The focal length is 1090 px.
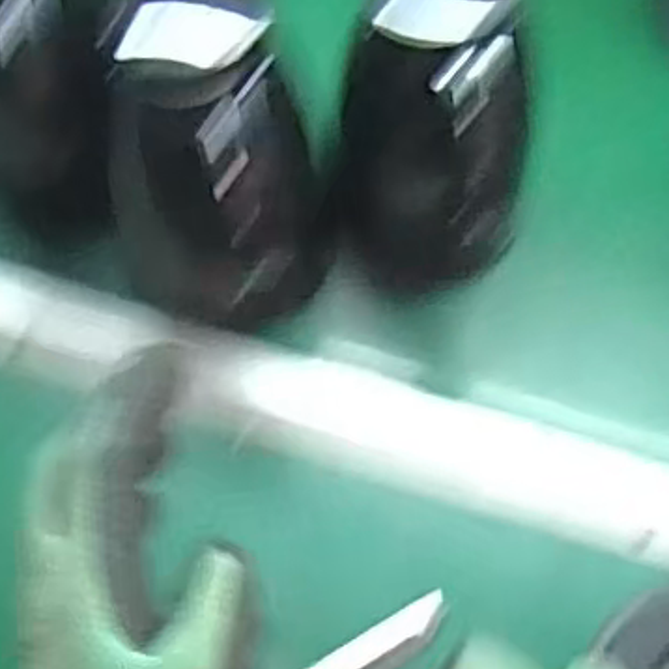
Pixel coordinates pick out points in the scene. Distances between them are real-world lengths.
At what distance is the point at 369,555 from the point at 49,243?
0.926 ft

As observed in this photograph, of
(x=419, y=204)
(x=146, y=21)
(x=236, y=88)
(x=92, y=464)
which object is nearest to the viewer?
(x=92, y=464)

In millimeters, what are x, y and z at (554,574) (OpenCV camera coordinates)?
(122, 132, 613)

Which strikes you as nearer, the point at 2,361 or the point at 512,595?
the point at 512,595

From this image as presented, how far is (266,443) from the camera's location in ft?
2.140

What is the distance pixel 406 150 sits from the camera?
61.5 centimetres

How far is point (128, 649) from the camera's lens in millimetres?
327

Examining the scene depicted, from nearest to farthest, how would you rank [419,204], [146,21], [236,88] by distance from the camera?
[236,88]
[146,21]
[419,204]

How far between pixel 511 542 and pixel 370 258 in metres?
0.205

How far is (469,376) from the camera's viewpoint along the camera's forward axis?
75.9 centimetres

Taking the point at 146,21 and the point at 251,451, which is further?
the point at 251,451

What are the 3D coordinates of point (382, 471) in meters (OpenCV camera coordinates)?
(0.028, 0.079, 0.638)

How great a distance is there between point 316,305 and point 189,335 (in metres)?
0.086

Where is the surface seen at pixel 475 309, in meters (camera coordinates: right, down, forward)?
(0.098, -0.018, 0.756)

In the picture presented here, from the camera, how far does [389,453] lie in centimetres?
63.9

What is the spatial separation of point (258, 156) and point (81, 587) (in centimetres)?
25.0

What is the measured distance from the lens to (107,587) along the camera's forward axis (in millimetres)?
338

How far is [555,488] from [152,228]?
27.8cm

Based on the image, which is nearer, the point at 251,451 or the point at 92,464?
the point at 92,464

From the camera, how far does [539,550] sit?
626mm

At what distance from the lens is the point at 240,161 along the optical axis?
0.520m

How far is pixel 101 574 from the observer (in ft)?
1.111
